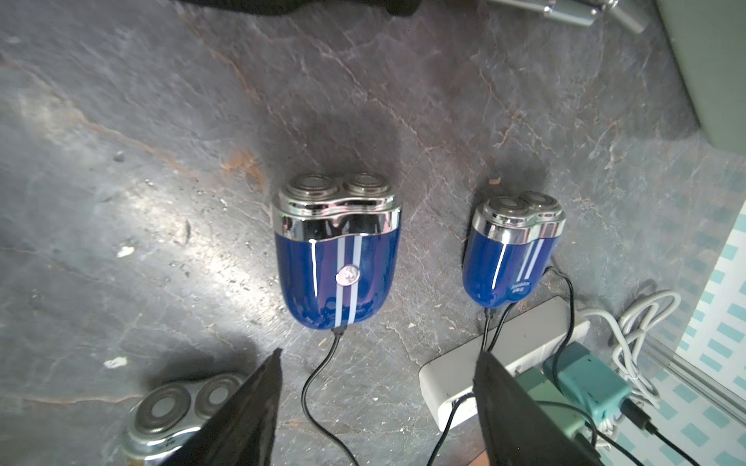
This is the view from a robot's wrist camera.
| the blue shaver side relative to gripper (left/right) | left |
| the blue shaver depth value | 0.105m |
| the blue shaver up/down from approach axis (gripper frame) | 0.030m up |
